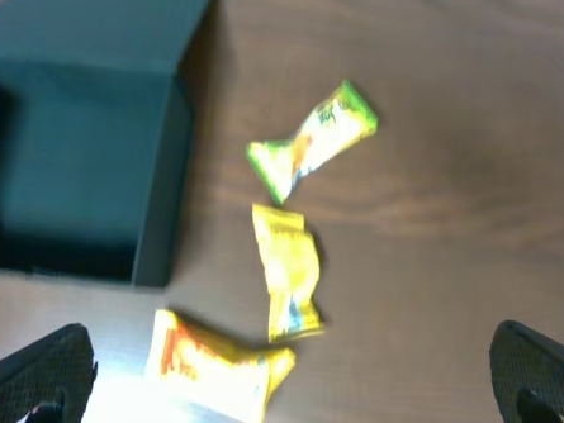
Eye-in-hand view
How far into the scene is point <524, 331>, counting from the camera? approximately 8 centimeters
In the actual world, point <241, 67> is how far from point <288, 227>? approximately 18 centimeters
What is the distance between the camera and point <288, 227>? approximately 37 centimeters
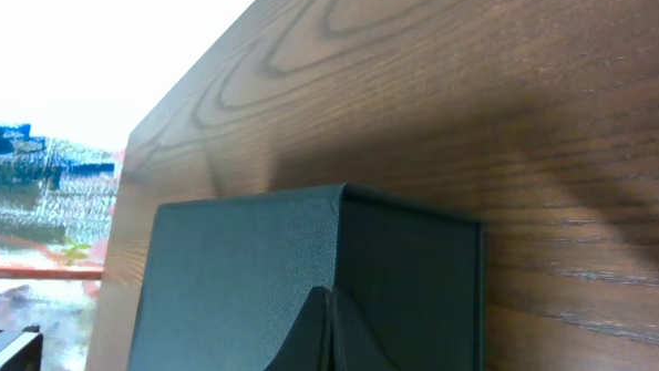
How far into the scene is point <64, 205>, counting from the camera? approximately 103 centimeters
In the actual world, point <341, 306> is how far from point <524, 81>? approximately 13 centimeters
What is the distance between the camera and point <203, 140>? approximately 46 centimeters
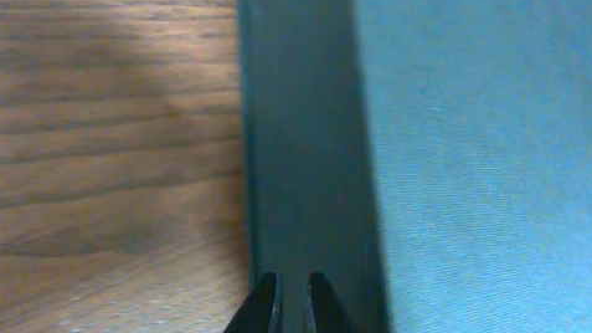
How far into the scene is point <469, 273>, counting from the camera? approximately 10 centimeters
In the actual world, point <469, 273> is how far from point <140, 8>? approximately 15 centimeters
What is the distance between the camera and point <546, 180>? approximately 12 centimeters
